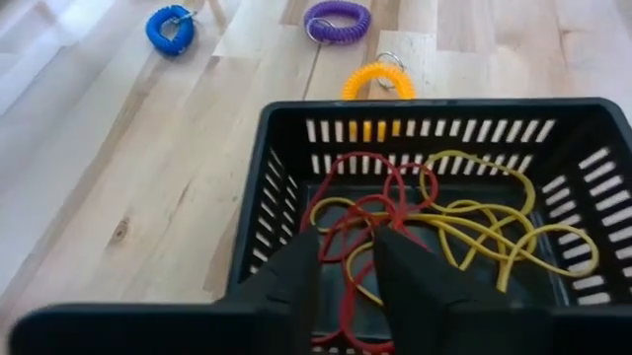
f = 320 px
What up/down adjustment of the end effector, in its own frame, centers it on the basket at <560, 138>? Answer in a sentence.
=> For the arm to point straight at the basket at <560, 138>, its up/down shift in the tool frame is 23 mm up.
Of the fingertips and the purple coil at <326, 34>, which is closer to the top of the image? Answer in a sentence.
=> The purple coil at <326, 34> is closer to the top edge than the fingertips.
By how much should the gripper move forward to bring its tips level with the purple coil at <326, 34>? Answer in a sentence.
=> For the fingertips to be even with the purple coil at <326, 34>, the arm must advance 187 mm.
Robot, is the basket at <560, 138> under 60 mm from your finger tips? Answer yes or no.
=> No.
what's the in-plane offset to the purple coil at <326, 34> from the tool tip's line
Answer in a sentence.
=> For the TCP to aim directly at the purple coil at <326, 34>, the required in-plane correction is 5 mm to the left and 79 mm up.
